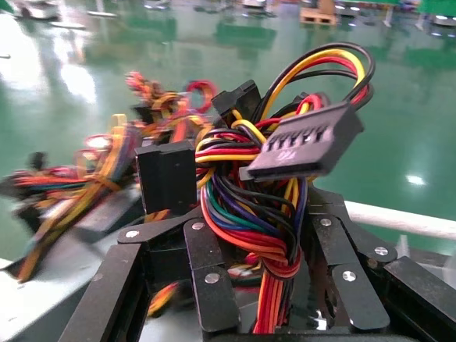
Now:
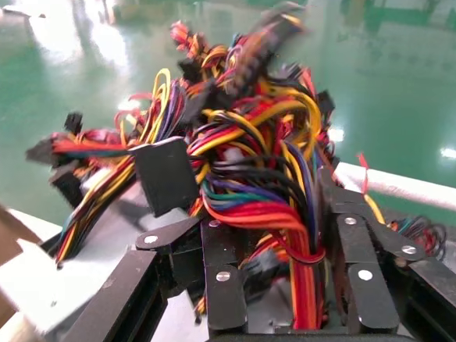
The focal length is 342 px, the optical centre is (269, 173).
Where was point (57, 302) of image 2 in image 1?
[15, 318]
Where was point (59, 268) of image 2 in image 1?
[20, 288]
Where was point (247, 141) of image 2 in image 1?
moved
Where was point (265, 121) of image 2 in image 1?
moved
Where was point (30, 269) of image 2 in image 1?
out of view
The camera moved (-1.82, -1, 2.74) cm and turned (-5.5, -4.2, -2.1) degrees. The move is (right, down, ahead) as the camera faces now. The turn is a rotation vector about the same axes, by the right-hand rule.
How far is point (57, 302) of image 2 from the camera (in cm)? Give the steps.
Same point in image 1: (15, 318)
Lens distortion: small
With the camera's turn undone = (15, 318) rotated by (5.5, 4.2, 2.1) degrees = (55, 267)
Disparity in y = 267 - 302 = -35 px
Pixels from centre = 267 - 173 = 94 px
Depth = (focal length · move down - pixels from centre · move ahead) / disparity = (342 · (-1) - 94 · 2.74) / (-35) = (-342 - 257.56) / (-35) = -599.56 / (-35) = 17.1 cm
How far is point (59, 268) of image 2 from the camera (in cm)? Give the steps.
Same point in image 1: (20, 288)
Lens distortion: small
With the camera's turn undone = (20, 288) rotated by (5.5, 4.2, 2.1) degrees = (59, 240)
Disparity in y = 240 - 268 = -28 px
Pixels from centre = 240 - 173 = 67 px
Depth = (focal length · move down - pixels from centre · move ahead) / disparity = (342 · (-1) - 67 · 2.74) / (-28) = (-342 - 183.58) / (-28) = -525.58 / (-28) = 18.8 cm
